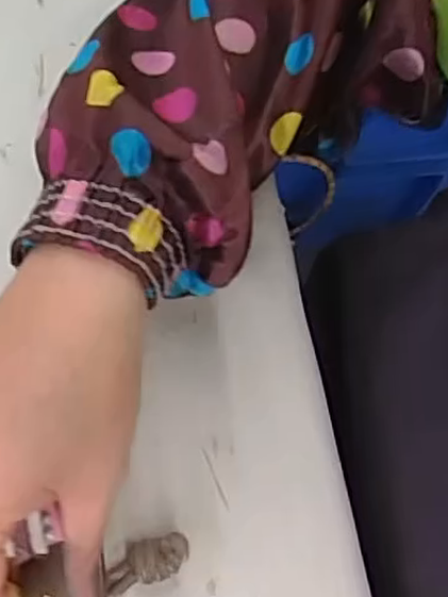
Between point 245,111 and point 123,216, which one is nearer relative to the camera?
point 123,216

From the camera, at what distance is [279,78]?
0.982 feet

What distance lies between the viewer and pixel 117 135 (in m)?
0.237

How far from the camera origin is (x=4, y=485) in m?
0.210

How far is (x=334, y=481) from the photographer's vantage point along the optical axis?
1.011 feet

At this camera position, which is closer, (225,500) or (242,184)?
(242,184)

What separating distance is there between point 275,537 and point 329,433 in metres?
0.047

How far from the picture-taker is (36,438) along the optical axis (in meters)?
0.214

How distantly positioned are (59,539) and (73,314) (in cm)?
7.3

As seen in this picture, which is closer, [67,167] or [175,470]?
[67,167]

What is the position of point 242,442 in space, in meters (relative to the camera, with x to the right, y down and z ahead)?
(0.006, 0.059, 0.313)

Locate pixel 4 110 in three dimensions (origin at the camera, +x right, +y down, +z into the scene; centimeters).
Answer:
(-11.0, -9.4, 35.6)

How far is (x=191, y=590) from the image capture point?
0.293m

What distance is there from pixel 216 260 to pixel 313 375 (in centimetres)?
8.9

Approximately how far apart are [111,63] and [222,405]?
148 millimetres

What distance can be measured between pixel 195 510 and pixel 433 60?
0.204 metres

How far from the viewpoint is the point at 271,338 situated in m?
0.325

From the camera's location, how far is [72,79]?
268mm

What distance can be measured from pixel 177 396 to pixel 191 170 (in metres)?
0.116

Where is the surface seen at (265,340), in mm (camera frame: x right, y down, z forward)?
(17, 18, 325)

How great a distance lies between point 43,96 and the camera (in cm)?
35.9
